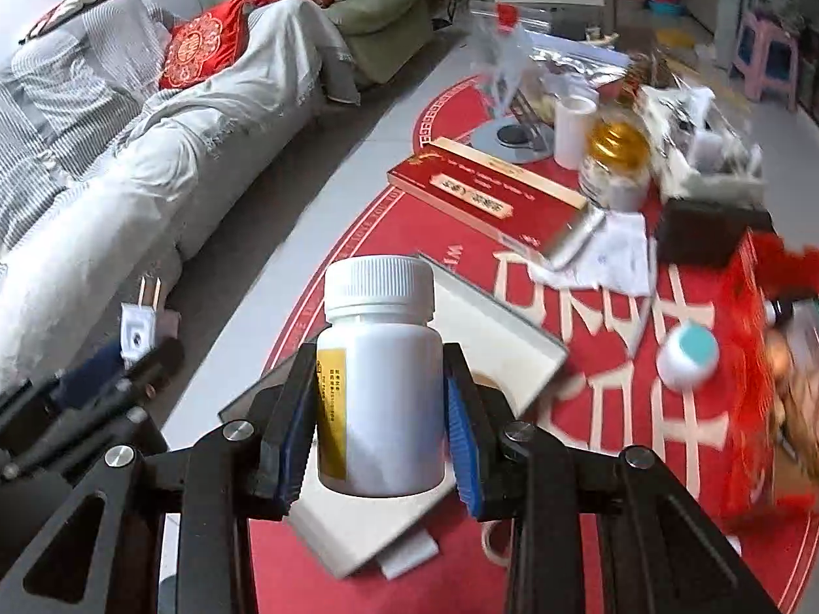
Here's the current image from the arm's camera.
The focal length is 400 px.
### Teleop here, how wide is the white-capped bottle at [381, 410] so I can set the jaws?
~31 mm

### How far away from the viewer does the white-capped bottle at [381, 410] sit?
~91 mm

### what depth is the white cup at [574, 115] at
~490 mm

